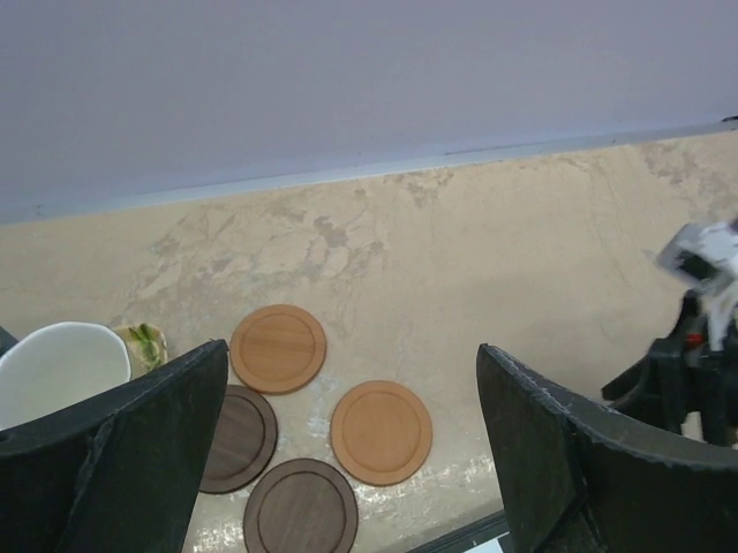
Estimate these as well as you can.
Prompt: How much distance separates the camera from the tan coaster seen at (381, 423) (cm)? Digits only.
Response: 39.8

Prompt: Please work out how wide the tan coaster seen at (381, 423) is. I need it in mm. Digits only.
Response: 88

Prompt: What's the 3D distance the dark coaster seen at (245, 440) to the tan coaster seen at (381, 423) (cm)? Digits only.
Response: 11.7

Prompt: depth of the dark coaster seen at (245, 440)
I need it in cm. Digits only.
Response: 37.9

